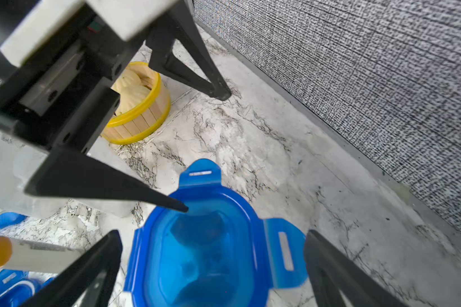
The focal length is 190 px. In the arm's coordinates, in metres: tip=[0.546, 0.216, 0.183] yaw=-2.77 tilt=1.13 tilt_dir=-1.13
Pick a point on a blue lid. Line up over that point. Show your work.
Blue lid: pixel (206, 260)
Where the gripper would land: (232, 272)
Offset right in the picture ≈ -0.009 m
Offset up in the picture ≈ -0.003 m
Picture right, in the arm's axes = (cos(yaw), sin(yaw)) = (cos(-2.77), sin(-2.77)) = (-0.932, -0.363)
Picture up, in the arm's axes = (-sin(yaw), cos(yaw)) = (0.363, -0.932)
Move = offset right × picture right + offset up × picture up = -0.009 × (-0.932, -0.363) + (-0.003) × (0.363, -0.932) = (0.007, 0.006) m
Goal = tip + move = (0.546, 0.216) + (0.007, 0.006) = (0.553, 0.222) m
Distance to move = √(0.007² + 0.006²) = 0.009 m
Already lined up (within 0.02 m)? 0.009 < 0.02, so yes
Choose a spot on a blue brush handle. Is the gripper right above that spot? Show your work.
Blue brush handle: pixel (4, 219)
Where the gripper would land: (232, 272)
Offset right in the picture ≈ -0.372 m
Offset up in the picture ≈ 0.065 m
Picture right, in the arm's axes = (cos(yaw), sin(yaw)) = (cos(-2.77), sin(-2.77)) = (-0.932, -0.363)
Picture up, in the arm's axes = (-sin(yaw), cos(yaw)) = (0.363, -0.932)
Move = offset right × picture right + offset up × picture up = -0.372 × (-0.932, -0.363) + 0.065 × (0.363, -0.932) = (0.370, 0.074) m
Goal = tip + move = (0.546, 0.216) + (0.370, 0.074) = (0.916, 0.290) m
Distance to move = √(0.370² + 0.074²) = 0.377 m
Lined up (within 0.02 m)? 0.377 ≥ 0.02, so no
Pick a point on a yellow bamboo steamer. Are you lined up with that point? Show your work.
Yellow bamboo steamer: pixel (128, 128)
Where the gripper would land: (232, 272)
Offset right in the picture ≈ -0.177 m
Offset up in the picture ≈ 0.199 m
Picture right, in the arm's axes = (cos(yaw), sin(yaw)) = (cos(-2.77), sin(-2.77)) = (-0.932, -0.363)
Picture up, in the arm's axes = (-sin(yaw), cos(yaw)) = (0.363, -0.932)
Move = offset right × picture right + offset up × picture up = -0.177 × (-0.932, -0.363) + 0.199 × (0.363, -0.932) = (0.237, -0.121) m
Goal = tip + move = (0.546, 0.216) + (0.237, -0.121) = (0.783, 0.095) m
Distance to move = √(0.237² + (-0.121)²) = 0.266 m
Lined up (within 0.02 m)? 0.266 ≥ 0.02, so no
